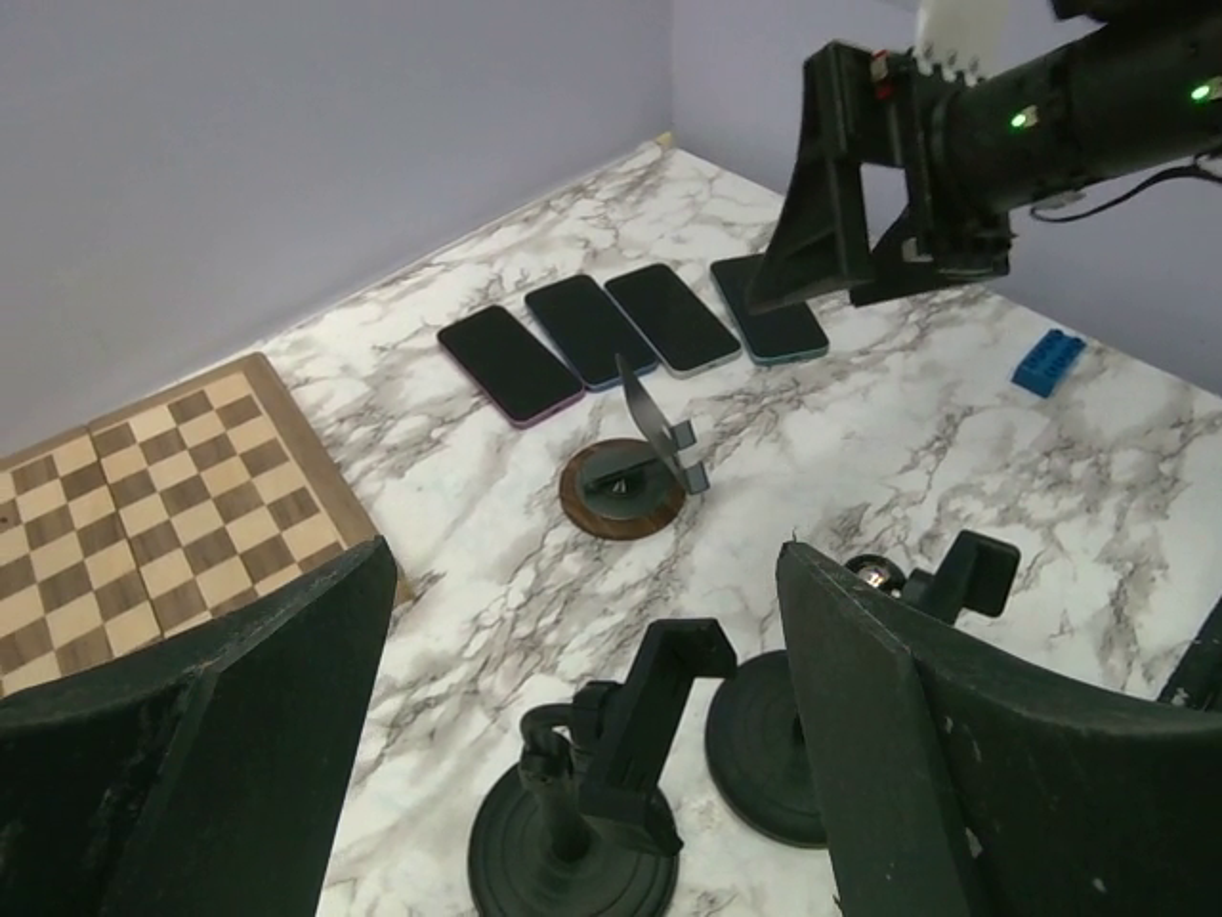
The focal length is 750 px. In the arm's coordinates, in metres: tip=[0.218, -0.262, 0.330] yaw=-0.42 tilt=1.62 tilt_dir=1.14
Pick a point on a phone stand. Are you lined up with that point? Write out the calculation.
Phone stand: at (753, 730)
Spot straight below the gripper: (607, 758)
Offset right in the picture ≈ 0.074 m
Offset up in the picture ≈ 0.092 m
Picture right, in the arm's axes = (cos(yaw), sin(yaw)) = (cos(-0.42), sin(-0.42)) = (0.913, -0.408)
Picture up, in the arm's axes = (-sin(yaw), cos(yaw)) = (0.408, 0.913)
Move = offset right × picture right + offset up × picture up = 0.074 × (0.913, -0.408) + 0.092 × (0.408, 0.913) = (0.105, 0.054) m
Goal = tip + move = (0.218, -0.262) + (0.105, 0.054) = (0.323, -0.208) m
Distance to move = √(0.105² + 0.054²) = 0.118 m
Lined up (within 0.02 m)? 0.118 ≥ 0.02, so no
